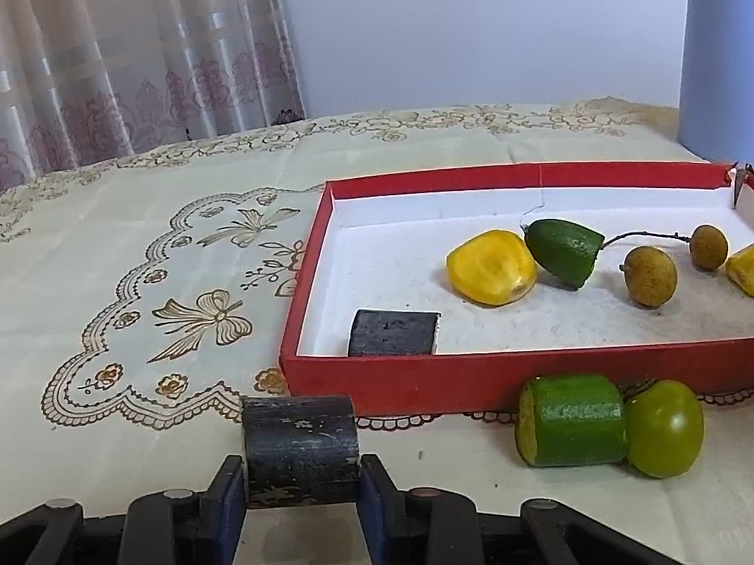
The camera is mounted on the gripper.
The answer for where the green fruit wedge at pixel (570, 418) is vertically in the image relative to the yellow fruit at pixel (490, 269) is down.
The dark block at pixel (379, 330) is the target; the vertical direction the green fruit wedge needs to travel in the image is up.
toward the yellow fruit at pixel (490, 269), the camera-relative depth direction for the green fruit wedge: farther
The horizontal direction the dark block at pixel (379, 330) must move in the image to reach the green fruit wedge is right.
